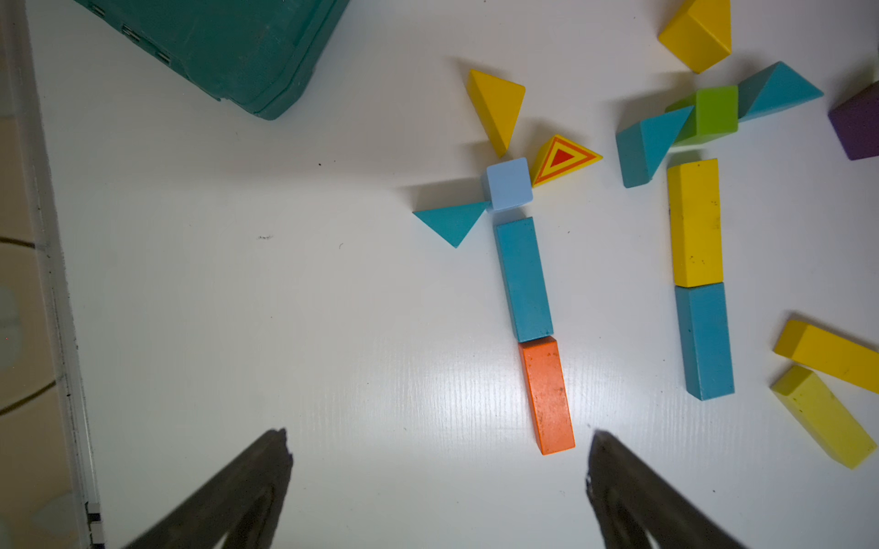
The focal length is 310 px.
Question: to reach the green hub cube at pixel (x=712, y=121) do the jaws go right? Write 1 for yes and 0 for no.
Answer: 1

Question: to reach the orange bar at pixel (x=541, y=363) do the jaws go right? Write 1 for yes and 0 for no.
Answer: 1

Question: I want to point straight at the green hub cube at pixel (x=712, y=121). In my camera view, up or down?
Answer: up

Question: Distance the end effector must still advance to draw even with the green hub cube at pixel (x=712, y=121)? A rough figure will do.
Answer: 7 inches

